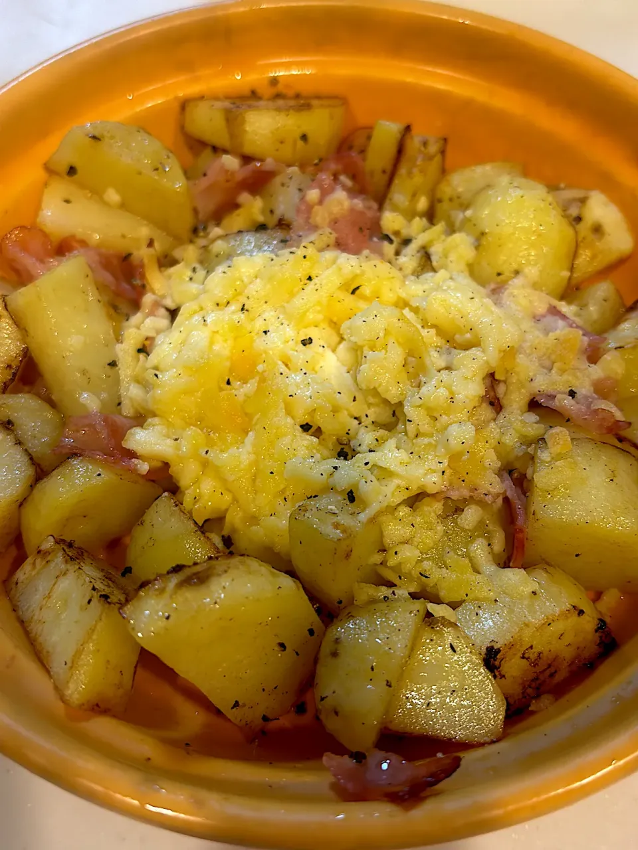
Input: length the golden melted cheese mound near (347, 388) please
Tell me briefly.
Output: Judging from the image, the golden melted cheese mound near (347, 388) is about 11.3 centimetres long.
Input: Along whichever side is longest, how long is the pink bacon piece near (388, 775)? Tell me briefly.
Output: In real life, the pink bacon piece near (388, 775) is about 2.2 centimetres long.
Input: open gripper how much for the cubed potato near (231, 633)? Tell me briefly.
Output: The real width of the cubed potato near (231, 633) is roughly 2.7 centimetres.
